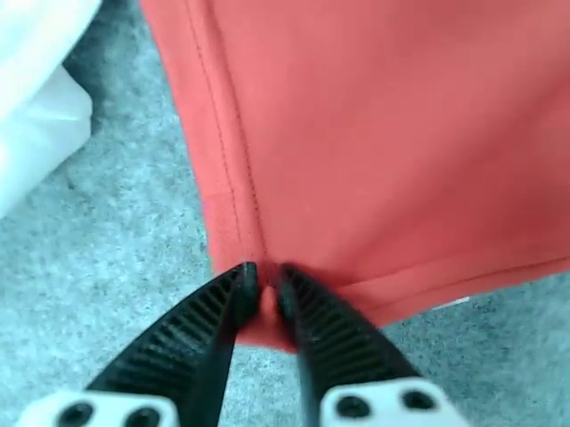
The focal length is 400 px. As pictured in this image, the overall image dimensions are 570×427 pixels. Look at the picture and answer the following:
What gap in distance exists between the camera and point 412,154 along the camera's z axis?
128 millimetres

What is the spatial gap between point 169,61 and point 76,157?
0.159 feet

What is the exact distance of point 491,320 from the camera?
158 mm

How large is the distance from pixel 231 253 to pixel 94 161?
0.057 m

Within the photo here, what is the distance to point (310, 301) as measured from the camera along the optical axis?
0.360ft

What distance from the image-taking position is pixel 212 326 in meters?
0.098

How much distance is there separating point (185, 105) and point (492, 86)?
0.310 ft

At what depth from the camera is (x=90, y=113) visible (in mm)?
132

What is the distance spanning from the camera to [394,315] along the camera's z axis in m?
0.137

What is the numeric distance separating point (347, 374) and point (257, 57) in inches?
3.63

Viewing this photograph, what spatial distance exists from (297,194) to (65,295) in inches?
3.85

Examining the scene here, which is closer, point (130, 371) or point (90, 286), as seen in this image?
point (130, 371)

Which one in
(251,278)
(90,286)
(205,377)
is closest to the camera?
(205,377)

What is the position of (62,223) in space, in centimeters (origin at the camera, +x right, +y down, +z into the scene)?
(-7.7, 0.6, 14.8)

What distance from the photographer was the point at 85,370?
0.164 meters

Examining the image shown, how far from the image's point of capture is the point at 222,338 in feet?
0.329

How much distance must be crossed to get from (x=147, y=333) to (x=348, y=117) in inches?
3.36

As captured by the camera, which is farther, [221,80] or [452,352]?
[452,352]

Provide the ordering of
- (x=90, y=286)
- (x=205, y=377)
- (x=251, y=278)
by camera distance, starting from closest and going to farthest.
1. (x=205, y=377)
2. (x=251, y=278)
3. (x=90, y=286)

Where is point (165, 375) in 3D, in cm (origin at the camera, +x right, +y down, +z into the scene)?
(-2.2, 3.4, 8.3)

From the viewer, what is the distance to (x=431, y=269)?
0.136 m

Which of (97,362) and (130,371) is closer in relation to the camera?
(130,371)

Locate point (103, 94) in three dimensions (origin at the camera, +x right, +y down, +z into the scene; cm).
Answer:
(-5.7, -3.8, 13.5)
